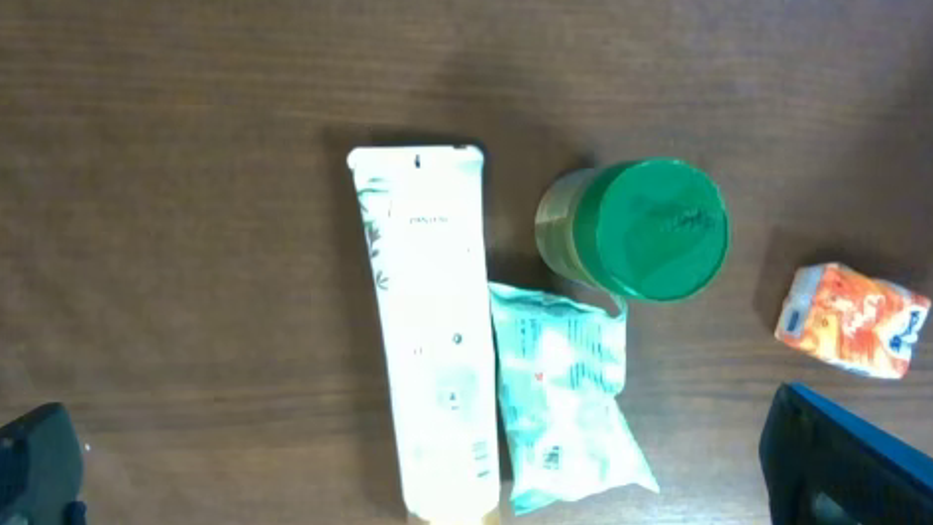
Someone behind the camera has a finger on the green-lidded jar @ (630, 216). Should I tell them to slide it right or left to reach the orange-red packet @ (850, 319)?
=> right
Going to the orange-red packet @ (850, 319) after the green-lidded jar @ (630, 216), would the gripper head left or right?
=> right
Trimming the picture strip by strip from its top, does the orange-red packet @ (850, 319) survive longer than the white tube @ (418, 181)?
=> yes
